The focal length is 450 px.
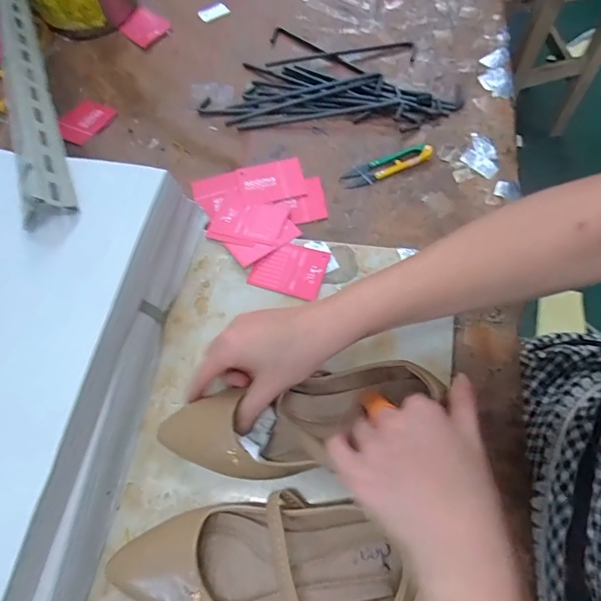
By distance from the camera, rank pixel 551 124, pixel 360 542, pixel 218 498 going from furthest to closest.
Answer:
pixel 551 124
pixel 218 498
pixel 360 542

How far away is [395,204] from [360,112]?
133 mm

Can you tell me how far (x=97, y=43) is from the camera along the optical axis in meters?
0.637

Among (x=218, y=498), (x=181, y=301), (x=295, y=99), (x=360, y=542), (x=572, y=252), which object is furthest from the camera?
(x=295, y=99)

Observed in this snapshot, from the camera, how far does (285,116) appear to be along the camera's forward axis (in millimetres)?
554

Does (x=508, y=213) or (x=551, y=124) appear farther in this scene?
(x=551, y=124)

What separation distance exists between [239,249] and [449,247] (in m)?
0.226

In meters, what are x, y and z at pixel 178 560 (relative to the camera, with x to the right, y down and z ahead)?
(-0.095, 0.202, 0.351)

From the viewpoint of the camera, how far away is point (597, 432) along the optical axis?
0.360 meters

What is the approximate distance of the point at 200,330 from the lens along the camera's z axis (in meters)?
0.439

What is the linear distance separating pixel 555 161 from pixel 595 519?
1.371 metres

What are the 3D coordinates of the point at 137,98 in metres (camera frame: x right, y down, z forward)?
(-0.218, -0.269, 0.601)

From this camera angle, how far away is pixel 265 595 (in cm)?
34.3

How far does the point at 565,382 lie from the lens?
434 millimetres

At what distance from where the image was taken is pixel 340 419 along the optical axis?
15.26 inches

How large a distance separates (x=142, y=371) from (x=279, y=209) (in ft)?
0.717

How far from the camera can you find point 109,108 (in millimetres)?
597

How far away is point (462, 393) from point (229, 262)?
0.845 feet

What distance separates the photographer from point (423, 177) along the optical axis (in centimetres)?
49.8

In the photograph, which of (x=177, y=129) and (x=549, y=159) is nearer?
(x=177, y=129)

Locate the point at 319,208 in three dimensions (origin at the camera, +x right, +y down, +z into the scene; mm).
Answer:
(21, -101, 493)

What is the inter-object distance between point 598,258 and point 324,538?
0.286 m

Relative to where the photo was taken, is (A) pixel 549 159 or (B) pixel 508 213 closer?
(B) pixel 508 213
